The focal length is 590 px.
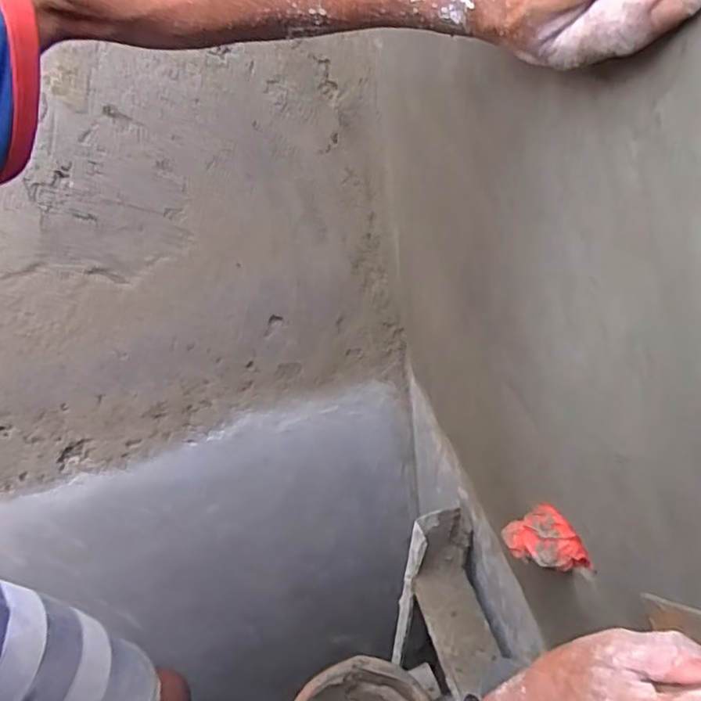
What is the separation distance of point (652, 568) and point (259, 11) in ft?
1.285

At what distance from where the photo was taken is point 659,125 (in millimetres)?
245

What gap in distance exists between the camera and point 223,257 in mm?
709

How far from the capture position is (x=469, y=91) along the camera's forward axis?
1.406 ft

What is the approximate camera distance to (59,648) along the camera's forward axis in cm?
64.1

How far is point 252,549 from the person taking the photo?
117.1 centimetres

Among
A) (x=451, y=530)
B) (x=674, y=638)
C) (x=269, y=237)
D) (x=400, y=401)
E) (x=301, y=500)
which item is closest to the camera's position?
(x=674, y=638)

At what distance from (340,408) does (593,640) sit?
0.667m

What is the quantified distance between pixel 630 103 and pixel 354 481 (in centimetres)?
94.5

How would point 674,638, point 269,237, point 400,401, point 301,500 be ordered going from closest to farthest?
point 674,638 < point 269,237 < point 400,401 < point 301,500

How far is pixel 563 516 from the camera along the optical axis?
484 mm

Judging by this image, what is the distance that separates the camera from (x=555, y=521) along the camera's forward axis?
0.486 m

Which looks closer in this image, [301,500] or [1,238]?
[1,238]

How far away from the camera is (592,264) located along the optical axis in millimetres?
326

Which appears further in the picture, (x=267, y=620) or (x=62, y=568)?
(x=267, y=620)

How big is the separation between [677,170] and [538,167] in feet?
0.417

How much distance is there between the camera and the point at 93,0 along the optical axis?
1.022ft

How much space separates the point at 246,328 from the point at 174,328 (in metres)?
0.093

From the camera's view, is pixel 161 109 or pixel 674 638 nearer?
pixel 674 638

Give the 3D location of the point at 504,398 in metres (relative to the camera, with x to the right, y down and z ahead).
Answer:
(0.138, 0.043, 0.532)

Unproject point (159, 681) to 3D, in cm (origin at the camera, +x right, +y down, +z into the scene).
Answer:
(-23.4, 40.6, 72.7)

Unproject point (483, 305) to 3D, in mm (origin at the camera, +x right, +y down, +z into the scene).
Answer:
(117, -40, 524)

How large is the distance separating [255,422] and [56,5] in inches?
27.08
